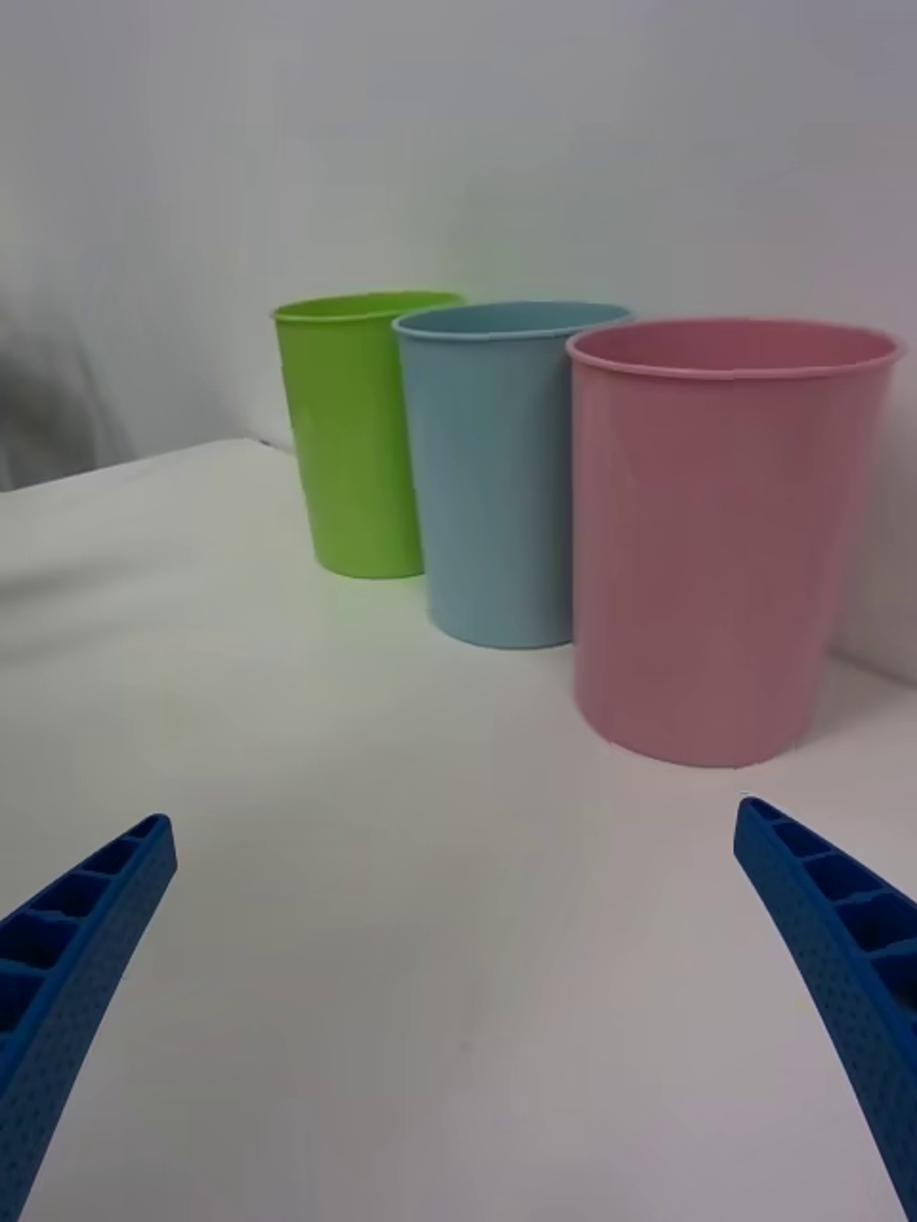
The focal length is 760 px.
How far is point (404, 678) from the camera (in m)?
0.528
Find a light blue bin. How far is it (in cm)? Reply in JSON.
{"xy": [488, 413], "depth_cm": 46.5}
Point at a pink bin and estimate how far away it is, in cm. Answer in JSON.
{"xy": [717, 506], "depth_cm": 35.5}
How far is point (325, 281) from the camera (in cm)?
83.7
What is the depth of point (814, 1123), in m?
0.262
